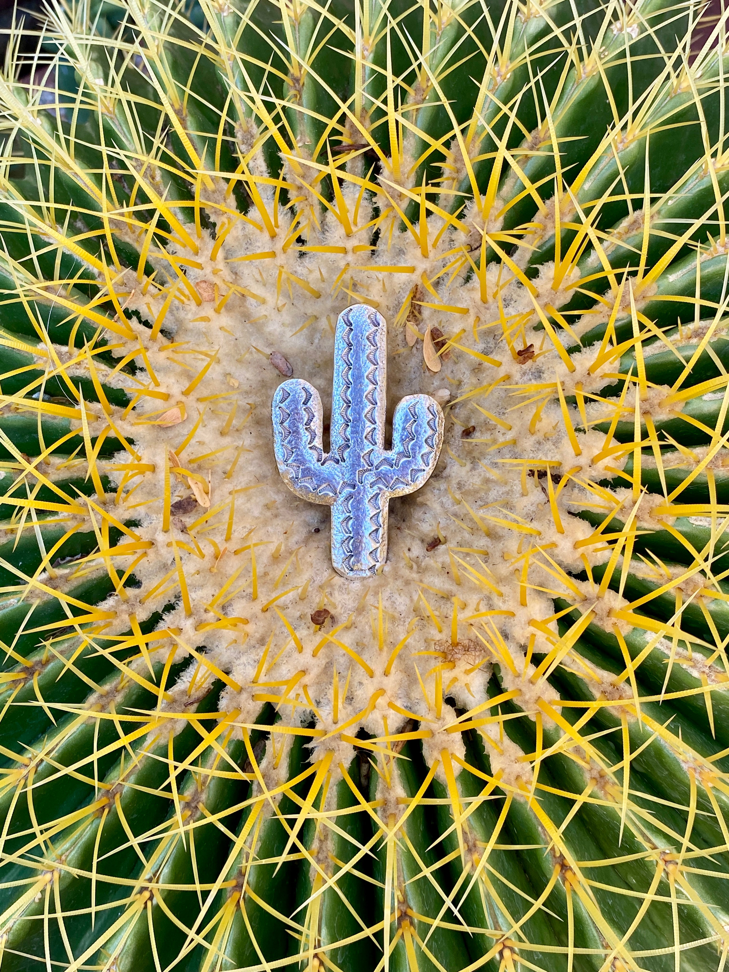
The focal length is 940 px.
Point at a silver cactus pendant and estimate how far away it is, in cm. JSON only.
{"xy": [355, 442], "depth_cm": 17.7}
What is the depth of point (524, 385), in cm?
16.5
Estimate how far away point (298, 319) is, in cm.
18.5
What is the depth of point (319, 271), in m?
0.180
